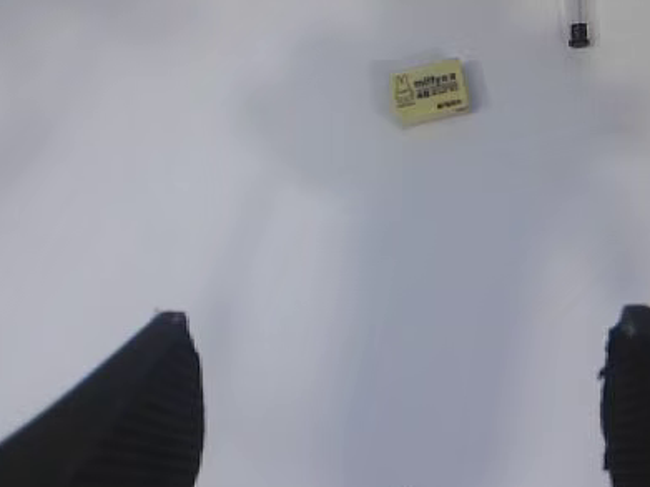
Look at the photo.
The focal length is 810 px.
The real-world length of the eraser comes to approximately 3.2 cm.
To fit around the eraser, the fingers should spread 2.2 cm.
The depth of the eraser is 33.8 cm.
